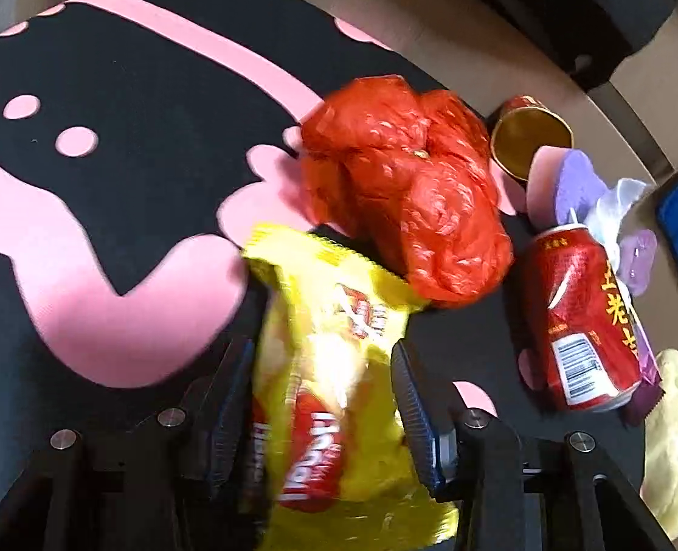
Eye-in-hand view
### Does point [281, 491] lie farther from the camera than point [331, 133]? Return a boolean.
False

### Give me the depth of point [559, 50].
Around 9.9 in.

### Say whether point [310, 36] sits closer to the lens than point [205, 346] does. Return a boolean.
False

